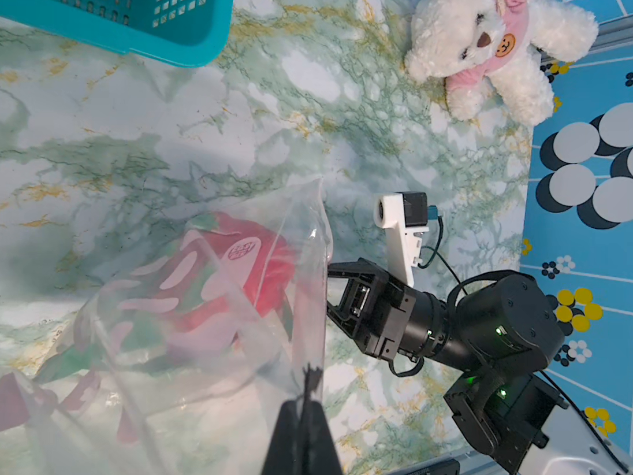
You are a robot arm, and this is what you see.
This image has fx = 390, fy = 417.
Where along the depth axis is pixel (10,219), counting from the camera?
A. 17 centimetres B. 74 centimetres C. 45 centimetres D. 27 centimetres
D
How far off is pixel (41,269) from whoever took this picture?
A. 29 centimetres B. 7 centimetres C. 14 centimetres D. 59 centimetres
A
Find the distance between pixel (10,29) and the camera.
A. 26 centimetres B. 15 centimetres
A
